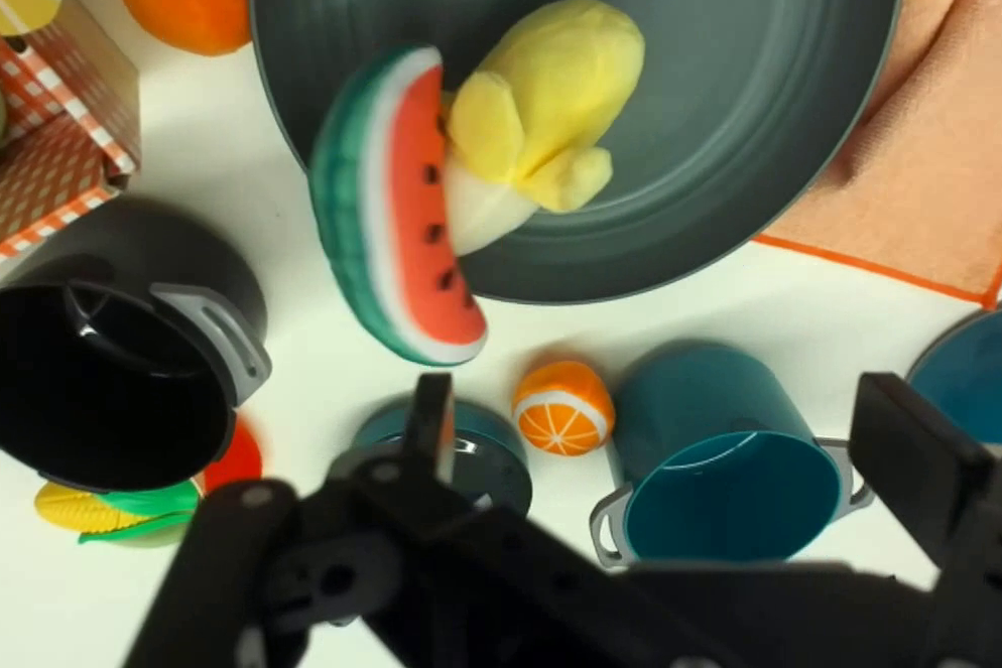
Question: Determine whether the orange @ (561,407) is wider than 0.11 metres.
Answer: No

